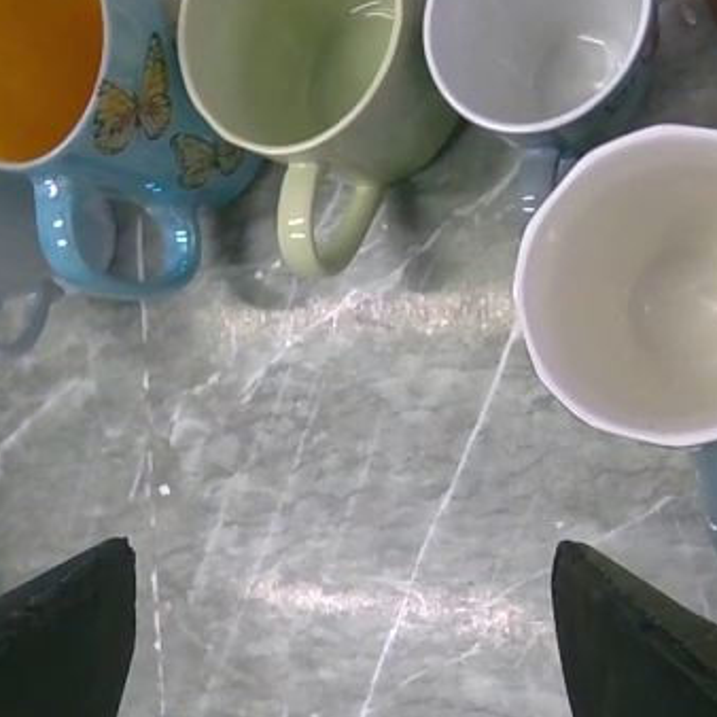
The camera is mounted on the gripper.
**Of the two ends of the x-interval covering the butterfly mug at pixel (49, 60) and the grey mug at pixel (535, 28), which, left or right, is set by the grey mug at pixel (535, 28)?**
right

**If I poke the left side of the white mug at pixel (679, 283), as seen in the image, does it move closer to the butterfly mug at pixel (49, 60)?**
no

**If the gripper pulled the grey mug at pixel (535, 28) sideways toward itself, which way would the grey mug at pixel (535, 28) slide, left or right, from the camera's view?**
left

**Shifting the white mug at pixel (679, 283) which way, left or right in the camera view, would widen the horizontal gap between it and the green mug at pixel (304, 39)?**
right

